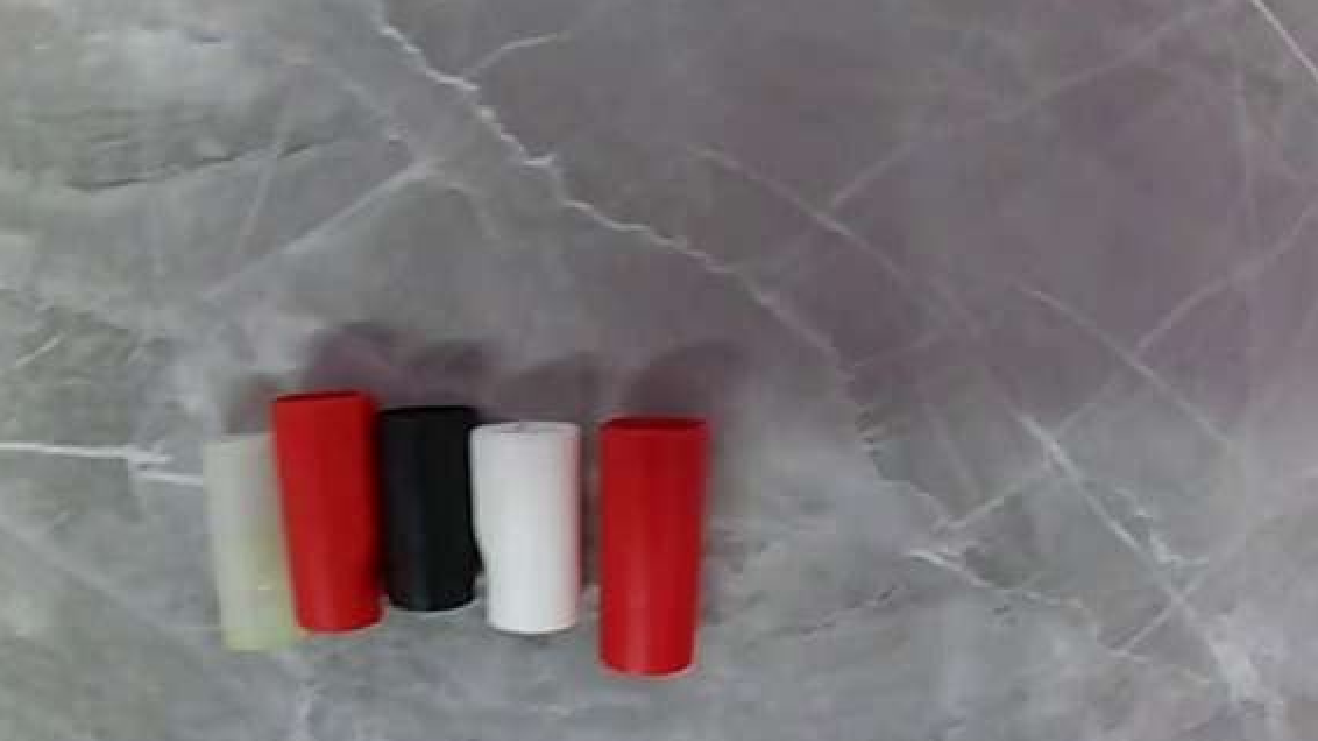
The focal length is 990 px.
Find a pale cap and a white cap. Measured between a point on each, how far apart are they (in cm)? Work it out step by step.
Pale cap: at (250, 544), depth ≈ 16.2 cm
White cap: at (527, 525), depth ≈ 15.0 cm
Offset in the image plane ≈ 4.7 cm
Depth offset = 16.2 - 15.0 = 1.2 cm
Distance = √(offset in the image plane² + depth offset²) = √(4.7² + 1.2²) = 4.9 cm
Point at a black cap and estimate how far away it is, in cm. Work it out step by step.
Pixel: (429, 509)
Edges: (427, 406), (431, 611)
Size in pixels = √((431 - 427)² + (611 - 406)²) = 205 px
Real size ≈ 3.3 cm
Depth = focal length · real size / size in pixels = 990 · 3.3 / 205 = 15.9 cm
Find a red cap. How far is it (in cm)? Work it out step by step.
Pixel: (327, 509)
Edges: (324, 392), (330, 632)
Size in pixels = √((330 - 324)² + (632 - 392)²) = 240 px
Real size ≈ 3.9 cm
Depth = focal length · real size / size in pixels = 990 · 3.9 / 240 = 16.1 cm
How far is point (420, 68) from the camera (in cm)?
15.6
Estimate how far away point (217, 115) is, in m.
0.163
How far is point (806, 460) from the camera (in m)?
0.154
